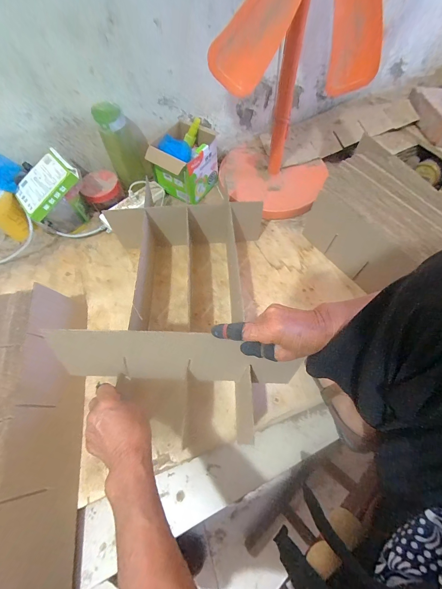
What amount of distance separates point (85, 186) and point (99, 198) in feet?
0.22

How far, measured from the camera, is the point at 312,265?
24.65 inches

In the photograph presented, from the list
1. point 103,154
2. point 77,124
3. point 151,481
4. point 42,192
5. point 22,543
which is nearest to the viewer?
point 151,481

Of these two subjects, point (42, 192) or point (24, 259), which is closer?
point (42, 192)

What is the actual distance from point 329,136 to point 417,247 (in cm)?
51.0

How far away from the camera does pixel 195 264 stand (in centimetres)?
65.6

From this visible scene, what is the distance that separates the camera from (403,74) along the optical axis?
31.60 inches

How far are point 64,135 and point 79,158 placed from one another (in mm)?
62

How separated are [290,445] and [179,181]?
671 millimetres

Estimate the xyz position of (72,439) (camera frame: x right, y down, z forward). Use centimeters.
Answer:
(-26.6, 26.0, 46.2)

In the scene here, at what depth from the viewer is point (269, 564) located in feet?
1.86

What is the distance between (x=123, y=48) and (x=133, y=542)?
2.817 feet

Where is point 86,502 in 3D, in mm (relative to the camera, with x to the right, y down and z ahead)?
(-226, 350, 433)

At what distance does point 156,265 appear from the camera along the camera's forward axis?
64.4 centimetres

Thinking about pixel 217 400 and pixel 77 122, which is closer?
pixel 217 400

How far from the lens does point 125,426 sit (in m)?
0.31

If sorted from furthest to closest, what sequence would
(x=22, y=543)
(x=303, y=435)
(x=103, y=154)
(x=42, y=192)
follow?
(x=103, y=154) > (x=42, y=192) > (x=303, y=435) > (x=22, y=543)

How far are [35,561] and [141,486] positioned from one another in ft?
0.83

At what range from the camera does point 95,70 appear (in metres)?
0.59

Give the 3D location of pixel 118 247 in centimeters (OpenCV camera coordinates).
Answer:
(-27.9, -12.8, 69.9)

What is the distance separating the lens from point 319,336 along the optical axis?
310mm

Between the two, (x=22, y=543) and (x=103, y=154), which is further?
(x=103, y=154)

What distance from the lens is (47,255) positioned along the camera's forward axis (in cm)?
69.9
